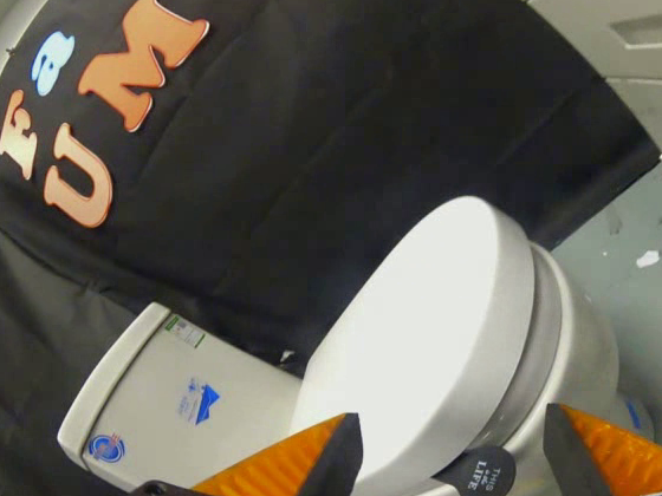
The distance separating the toilet seen at x=558, y=356 and pixel x=409, y=89 is roughly 959 mm.
The range from the camera to the toilet seen at x=558, y=356 is 233 mm.
Of pixel x=661, y=313 and pixel x=636, y=300, the one sitting further away is pixel x=636, y=300.
Ranking pixel x=409, y=89 and the cistern seen at x=180, y=403 by depth, the farther comes out as pixel x=409, y=89.
The estimated depth of pixel x=439, y=63 from the camera is 923 mm.
The distance between the lens and pixel x=201, y=451 is 463 mm.
The distance of the cistern seen at x=180, y=403 from pixel x=661, y=313 is about 895 mm.
The camera's distance to pixel x=234, y=191 comes out to 1192 mm.
